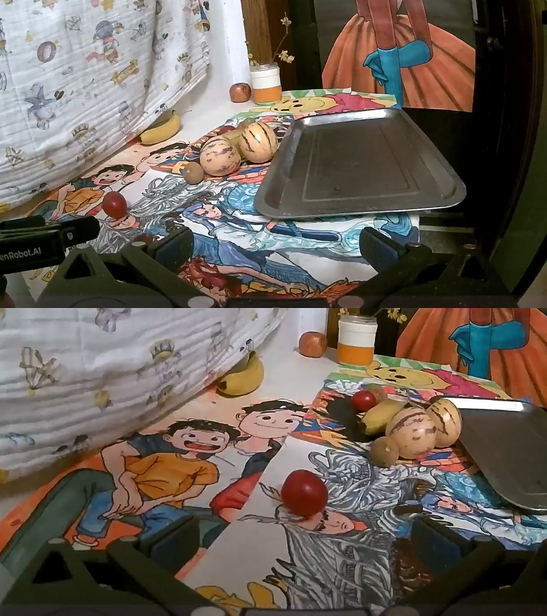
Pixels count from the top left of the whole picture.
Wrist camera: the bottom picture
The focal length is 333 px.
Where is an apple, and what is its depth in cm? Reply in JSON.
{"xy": [313, 343], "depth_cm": 71.2}
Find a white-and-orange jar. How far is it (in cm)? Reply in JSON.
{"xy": [356, 339], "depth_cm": 65.7}
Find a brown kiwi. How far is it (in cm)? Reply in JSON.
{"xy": [385, 452], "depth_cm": 29.2}
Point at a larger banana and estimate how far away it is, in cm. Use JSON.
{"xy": [243, 379], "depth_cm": 44.8}
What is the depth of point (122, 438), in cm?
28.1
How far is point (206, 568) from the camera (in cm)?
16.7
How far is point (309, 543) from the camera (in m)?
0.198
